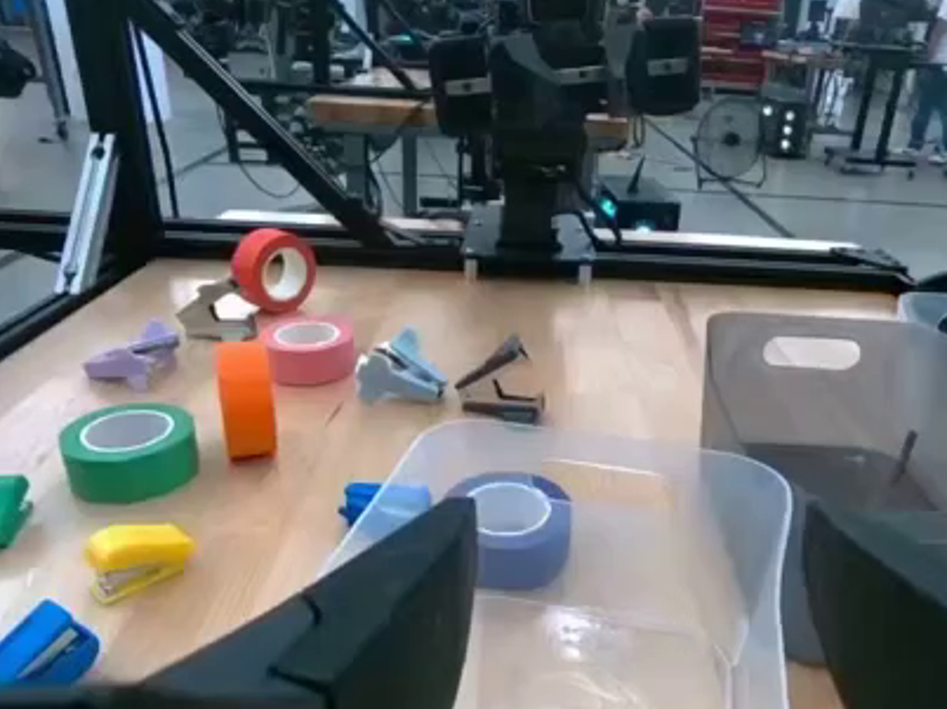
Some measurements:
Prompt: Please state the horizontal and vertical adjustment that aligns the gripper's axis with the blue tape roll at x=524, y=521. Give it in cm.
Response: 4cm to the left, 11cm down.

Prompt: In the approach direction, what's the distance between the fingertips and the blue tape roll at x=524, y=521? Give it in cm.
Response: About 21cm.

